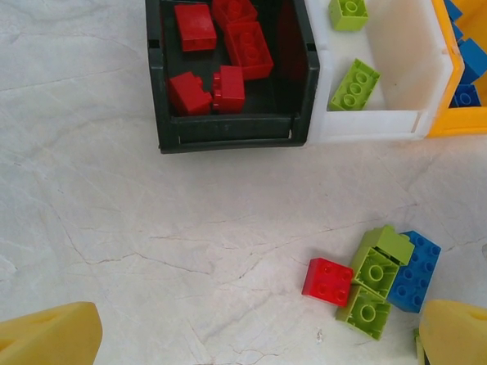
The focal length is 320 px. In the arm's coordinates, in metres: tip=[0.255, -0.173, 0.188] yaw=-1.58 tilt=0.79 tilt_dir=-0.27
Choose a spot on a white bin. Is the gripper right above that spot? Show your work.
White bin: at (409, 65)
Spot straight below the gripper: (205, 305)
Gap right in the picture ≈ 0.179 m
Gap up in the picture ≈ 0.213 m
Picture right, in the arm's axes = (cos(yaw), sin(yaw)) = (cos(-1.58), sin(-1.58)) = (-0.009, -1.000)
Picture up, in the arm's axes = (-sin(yaw), cos(yaw)) = (1.000, -0.009)
Move = gap right * picture right + gap up * picture up = 0.179 * (-0.009, -1.000) + 0.213 * (1.000, -0.009) = (0.211, -0.181) m
Goal = tip + move = (0.255, -0.173) + (0.211, -0.181) = (0.466, -0.354) m
Distance to move = sqrt(0.211^2 + (-0.181)^2) = 0.278 m
Lined up (within 0.02 m)? 0.278 >= 0.02, so no
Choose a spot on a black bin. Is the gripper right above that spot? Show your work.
Black bin: at (228, 135)
Spot straight below the gripper: (205, 305)
Gap right in the picture ≈ 0.011 m
Gap up in the picture ≈ 0.129 m
Picture right, in the arm's axes = (cos(yaw), sin(yaw)) = (cos(-1.58), sin(-1.58)) = (-0.009, -1.000)
Picture up, in the arm's axes = (-sin(yaw), cos(yaw)) = (1.000, -0.009)
Move = gap right * picture right + gap up * picture up = 0.011 * (-0.009, -1.000) + 0.129 * (1.000, -0.009) = (0.129, -0.012) m
Goal = tip + move = (0.255, -0.173) + (0.129, -0.012) = (0.384, -0.185) m
Distance to move = sqrt(0.129^2 + (-0.012)^2) = 0.130 m
Lined up (within 0.02 m)? 0.130 >= 0.02, so no
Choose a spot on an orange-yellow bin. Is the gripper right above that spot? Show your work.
Orange-yellow bin: at (483, 123)
Spot straight below the gripper: (205, 305)
Gap right in the picture ≈ 0.262 m
Gap up in the picture ≈ 0.167 m
Picture right, in the arm's axes = (cos(yaw), sin(yaw)) = (cos(-1.58), sin(-1.58)) = (-0.009, -1.000)
Picture up, in the arm's axes = (-sin(yaw), cos(yaw)) = (1.000, -0.009)
Move = gap right * picture right + gap up * picture up = 0.262 * (-0.009, -1.000) + 0.167 * (1.000, -0.009) = (0.165, -0.264) m
Goal = tip + move = (0.255, -0.173) + (0.165, -0.264) = (0.420, -0.437) m
Distance to move = sqrt(0.165^2 + (-0.264)^2) = 0.311 m
Lined up (within 0.02 m)? 0.311 >= 0.02, so no
